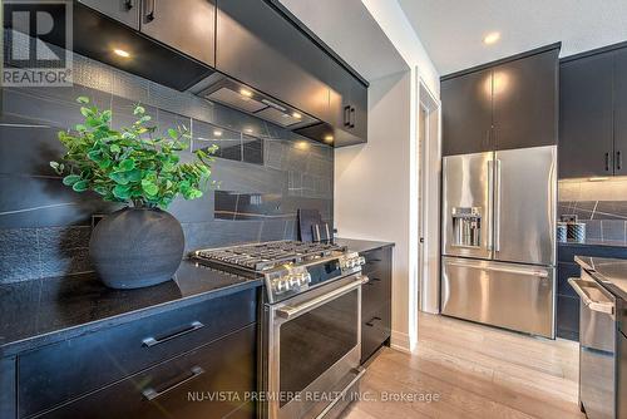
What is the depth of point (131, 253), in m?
0.89
